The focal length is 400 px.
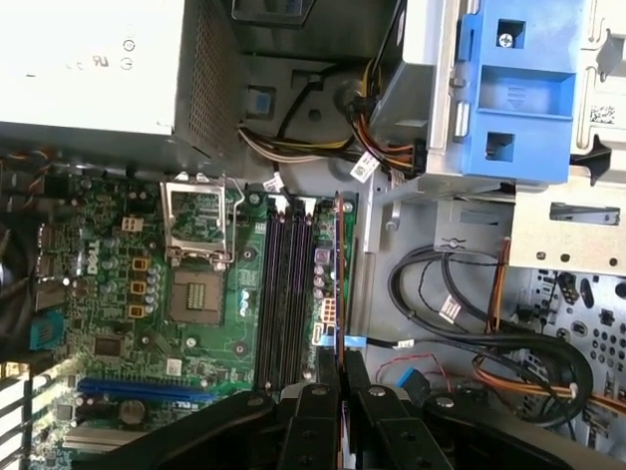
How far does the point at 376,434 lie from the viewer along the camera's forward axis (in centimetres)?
9.3

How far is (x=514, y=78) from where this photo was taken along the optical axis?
6.16 inches

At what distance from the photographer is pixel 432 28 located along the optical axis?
16.1 centimetres

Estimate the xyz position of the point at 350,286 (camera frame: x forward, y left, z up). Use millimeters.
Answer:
(317, -30, -42)

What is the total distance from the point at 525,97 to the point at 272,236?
0.637 feet

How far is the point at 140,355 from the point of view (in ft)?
1.017

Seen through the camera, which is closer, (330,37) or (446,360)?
(330,37)

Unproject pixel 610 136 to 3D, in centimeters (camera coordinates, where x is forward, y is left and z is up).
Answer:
(16.1, -12.3, 4.1)

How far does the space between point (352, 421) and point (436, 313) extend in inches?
8.40

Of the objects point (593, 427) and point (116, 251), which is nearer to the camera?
point (593, 427)

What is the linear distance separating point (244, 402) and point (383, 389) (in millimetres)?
43

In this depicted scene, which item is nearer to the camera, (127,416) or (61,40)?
(61,40)

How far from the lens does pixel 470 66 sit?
0.517ft

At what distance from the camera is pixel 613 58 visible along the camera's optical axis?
15.9 cm

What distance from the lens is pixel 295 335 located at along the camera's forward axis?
0.303 meters

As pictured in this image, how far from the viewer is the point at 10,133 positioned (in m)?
0.188

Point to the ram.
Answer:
(339,276)

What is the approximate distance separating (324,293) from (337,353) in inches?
5.40
